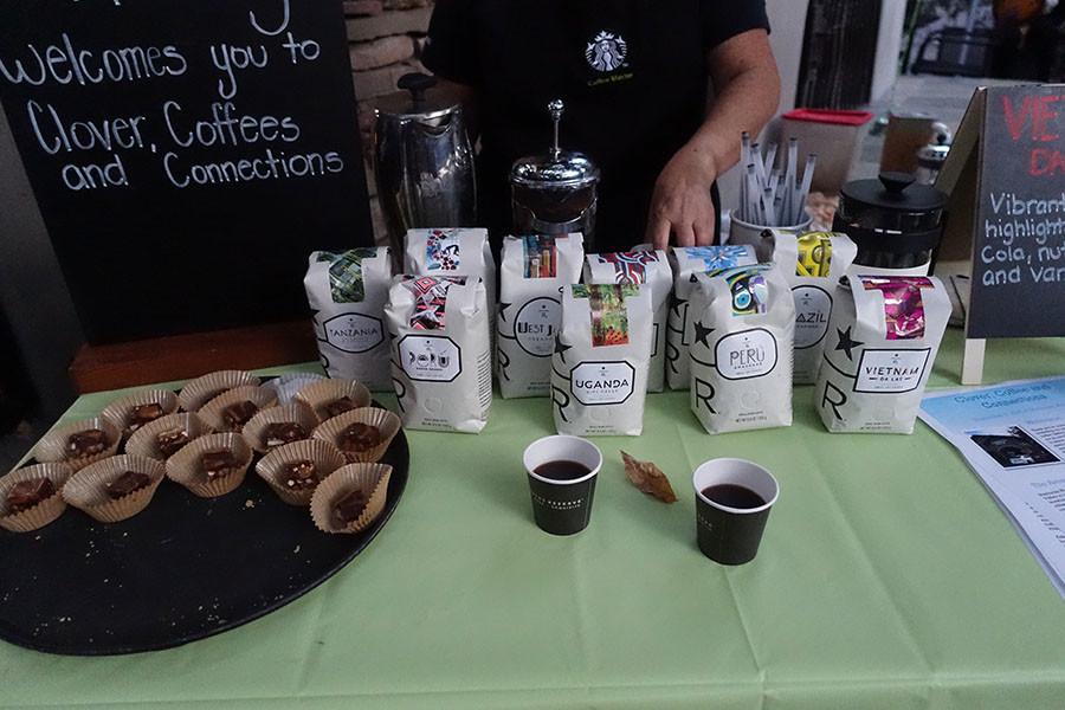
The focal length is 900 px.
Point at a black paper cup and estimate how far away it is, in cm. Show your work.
Pixel: (727, 520)
Edge pixels: (727, 563), (737, 459)
Span in pixels = sqrt((737 - 727)^2 + (563 - 459)^2) = 104 px
Physical span: about 7.3 cm
Distance = focal length * physical span / span in pixels = 900 * 7.3 / 104 = 63.2 cm
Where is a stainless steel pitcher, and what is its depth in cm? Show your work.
Pixel: (421, 159)
Edge pixels: (414, 73), (428, 225)
Span in pixels = sqrt((428 - 414)^2 + (225 - 73)^2) = 153 px
Physical span: about 14.8 cm
Distance = focal length * physical span / span in pixels = 900 * 14.8 / 153 = 87.1 cm
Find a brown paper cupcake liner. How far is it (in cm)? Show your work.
Pixel: (105, 473)
Edge pixels: (65, 499), (166, 472)
Span in pixels = sqrt((166 - 65)^2 + (499 - 472)^2) = 105 px
Physical span: about 7.9 cm
Distance = focal length * physical span / span in pixels = 900 * 7.9 / 105 = 67.7 cm
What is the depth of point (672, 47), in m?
1.016
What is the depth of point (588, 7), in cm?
99.8
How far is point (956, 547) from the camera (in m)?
0.642
